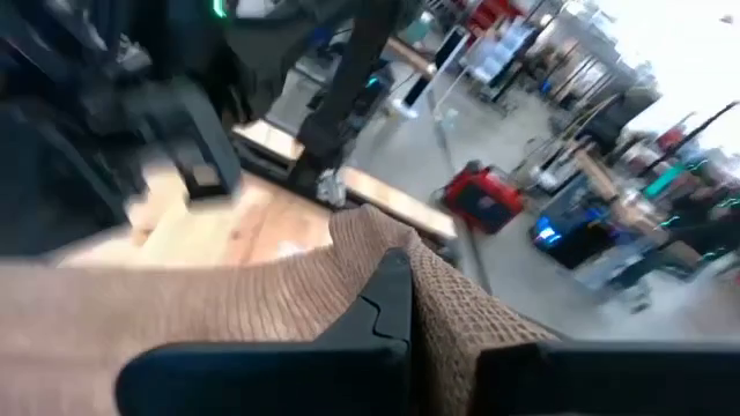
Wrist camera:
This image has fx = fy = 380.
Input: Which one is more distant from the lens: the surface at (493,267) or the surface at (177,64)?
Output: The surface at (493,267).
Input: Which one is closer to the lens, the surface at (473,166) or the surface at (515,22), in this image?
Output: The surface at (473,166).
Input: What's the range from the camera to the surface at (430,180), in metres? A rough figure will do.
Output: Approx. 2.9 meters.
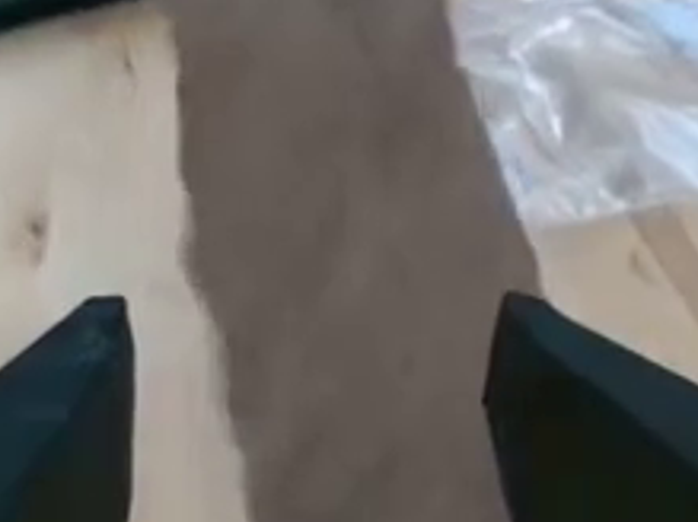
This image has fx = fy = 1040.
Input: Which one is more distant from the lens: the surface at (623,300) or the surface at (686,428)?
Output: The surface at (623,300).
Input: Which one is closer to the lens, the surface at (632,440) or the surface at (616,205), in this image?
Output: The surface at (632,440).
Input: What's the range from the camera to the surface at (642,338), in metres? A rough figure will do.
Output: Approx. 0.3 meters.
